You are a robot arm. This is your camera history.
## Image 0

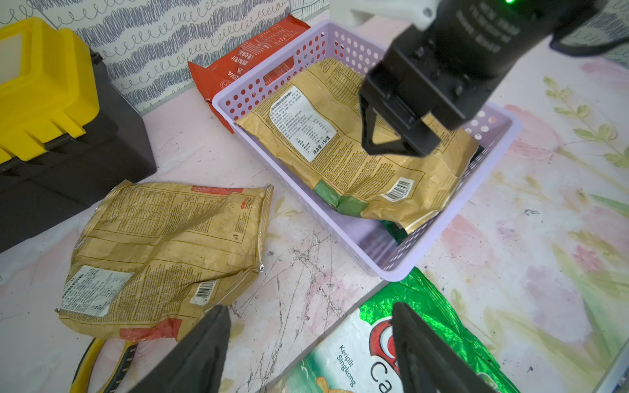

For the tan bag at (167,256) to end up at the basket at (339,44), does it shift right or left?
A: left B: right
B: right
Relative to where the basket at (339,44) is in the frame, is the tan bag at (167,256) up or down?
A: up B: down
B: down
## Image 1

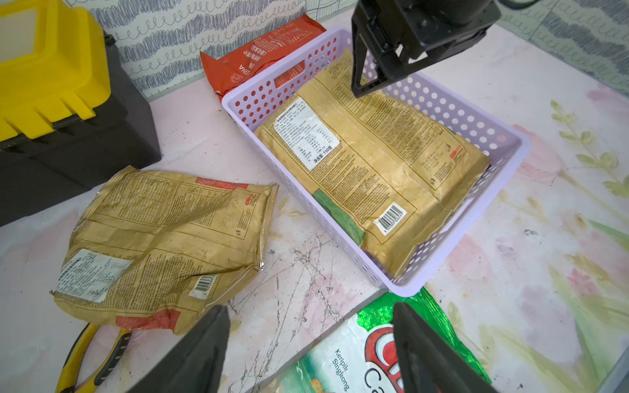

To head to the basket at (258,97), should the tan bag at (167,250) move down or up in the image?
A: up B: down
A: up
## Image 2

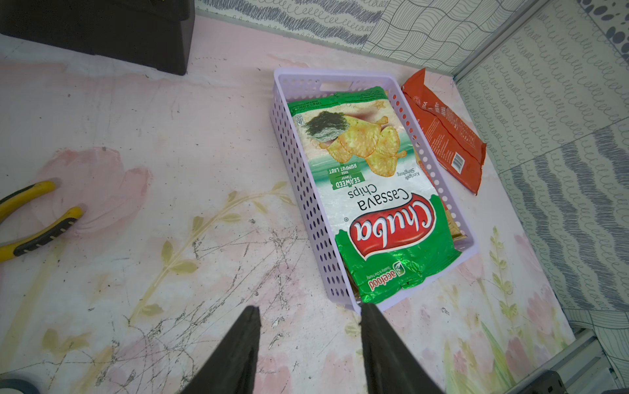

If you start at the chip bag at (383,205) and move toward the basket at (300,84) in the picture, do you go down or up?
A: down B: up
B: up
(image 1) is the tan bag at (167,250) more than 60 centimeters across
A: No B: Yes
A: No
